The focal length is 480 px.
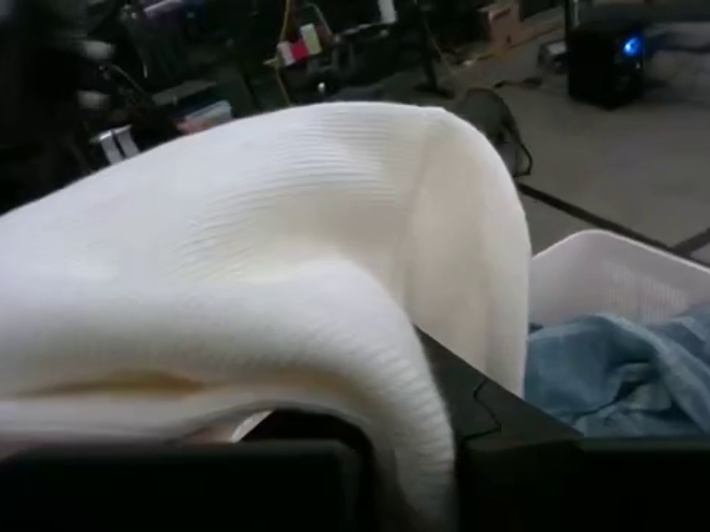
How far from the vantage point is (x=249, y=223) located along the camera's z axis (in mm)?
90

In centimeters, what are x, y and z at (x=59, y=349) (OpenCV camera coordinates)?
(-4.5, 1.3, 7.3)

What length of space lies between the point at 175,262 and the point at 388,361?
3.9cm

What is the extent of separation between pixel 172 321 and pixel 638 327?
370 millimetres

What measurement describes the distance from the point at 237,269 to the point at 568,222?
8.034 ft

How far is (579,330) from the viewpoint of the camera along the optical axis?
0.369 m

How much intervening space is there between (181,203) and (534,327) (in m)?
0.363

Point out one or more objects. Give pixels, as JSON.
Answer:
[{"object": "sock", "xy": [231, 281]}]

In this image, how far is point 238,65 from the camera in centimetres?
403.5

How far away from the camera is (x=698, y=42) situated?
2891 millimetres

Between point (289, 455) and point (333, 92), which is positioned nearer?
point (289, 455)

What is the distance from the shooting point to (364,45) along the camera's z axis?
14.010ft

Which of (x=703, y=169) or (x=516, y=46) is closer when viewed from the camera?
(x=703, y=169)

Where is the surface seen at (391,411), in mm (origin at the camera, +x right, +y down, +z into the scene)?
(5, 21, 69)

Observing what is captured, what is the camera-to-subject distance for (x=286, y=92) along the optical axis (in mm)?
4202

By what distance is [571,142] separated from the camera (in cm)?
294.5

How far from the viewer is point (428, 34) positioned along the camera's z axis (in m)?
4.420

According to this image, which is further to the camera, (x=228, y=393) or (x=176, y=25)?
(x=176, y=25)
